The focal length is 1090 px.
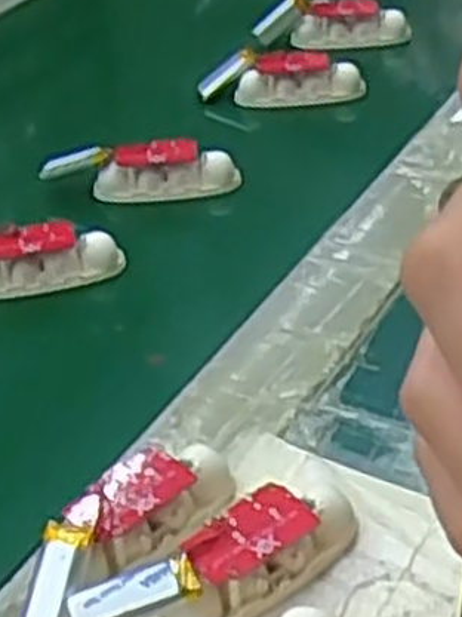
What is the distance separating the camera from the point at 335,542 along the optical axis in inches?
12.19

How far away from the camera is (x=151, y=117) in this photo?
0.948m

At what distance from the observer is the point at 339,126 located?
0.583m

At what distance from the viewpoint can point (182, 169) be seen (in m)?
0.491

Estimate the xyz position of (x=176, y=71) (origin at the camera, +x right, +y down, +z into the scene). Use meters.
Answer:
(-0.047, -0.206, 0.939)

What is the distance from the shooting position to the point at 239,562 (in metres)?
0.290

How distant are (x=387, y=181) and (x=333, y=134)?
0.397 ft

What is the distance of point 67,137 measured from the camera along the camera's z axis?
898 millimetres

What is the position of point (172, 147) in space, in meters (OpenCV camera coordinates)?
(-0.026, -0.073, 0.488)

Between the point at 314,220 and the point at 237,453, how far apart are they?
0.908 feet

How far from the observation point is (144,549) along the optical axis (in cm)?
30.9

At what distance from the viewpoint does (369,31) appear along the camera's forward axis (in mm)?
619

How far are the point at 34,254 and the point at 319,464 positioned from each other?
0.513 feet

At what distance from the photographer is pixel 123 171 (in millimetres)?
489

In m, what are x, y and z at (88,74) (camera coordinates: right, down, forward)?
(-0.116, -0.190, 0.877)
